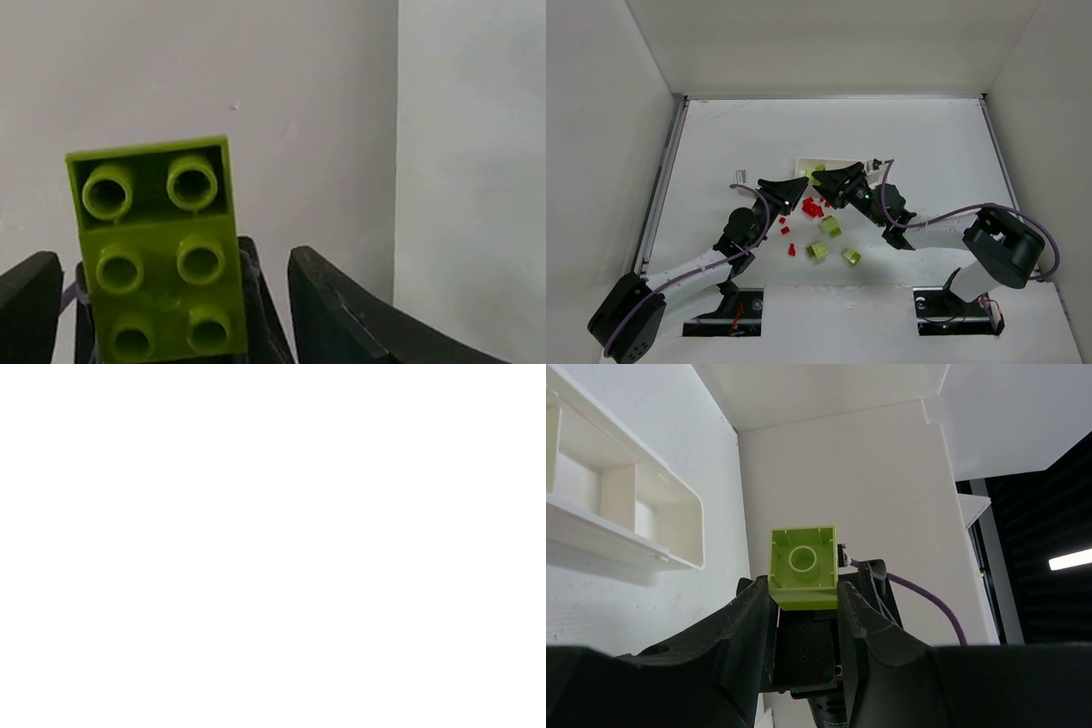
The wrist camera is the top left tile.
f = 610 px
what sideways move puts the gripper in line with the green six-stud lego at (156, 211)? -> 0.3 cm left
